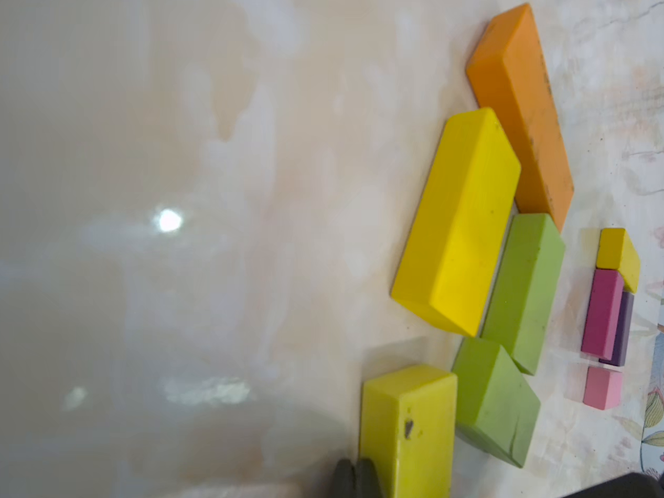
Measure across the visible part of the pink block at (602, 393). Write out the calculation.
Actual size ≈ 3.0 cm
Edges: (600, 409), (607, 369)
Size in the image = √((607 - 600)² + (409 - 369)²) = 41 px
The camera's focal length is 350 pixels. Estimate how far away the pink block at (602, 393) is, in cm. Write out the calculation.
Depth = focal length × actual size / size in the image = 350 × 3.0 / 41 = 25.6 cm
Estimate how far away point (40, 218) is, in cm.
4.9
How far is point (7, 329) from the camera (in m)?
0.048
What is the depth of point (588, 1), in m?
0.202
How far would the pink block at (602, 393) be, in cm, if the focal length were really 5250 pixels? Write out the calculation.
Depth = focal length × actual size / size in the image = 5250 × 3.0 / 41 = 384.1 cm
